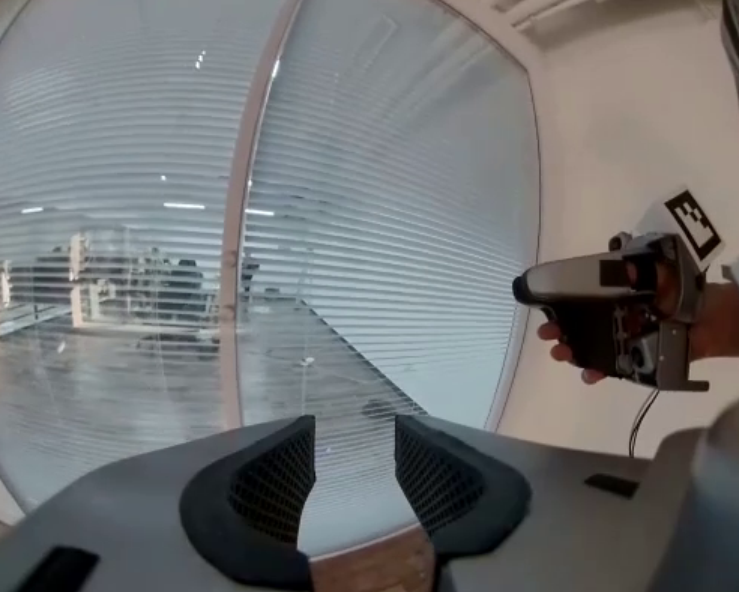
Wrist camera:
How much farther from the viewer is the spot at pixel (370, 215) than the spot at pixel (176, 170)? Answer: 21.0cm.
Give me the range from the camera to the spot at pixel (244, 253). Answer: 43.9cm.
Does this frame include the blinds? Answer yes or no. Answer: Yes.
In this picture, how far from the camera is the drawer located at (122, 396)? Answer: I can't spot any drawer.
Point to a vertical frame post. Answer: (236, 224)
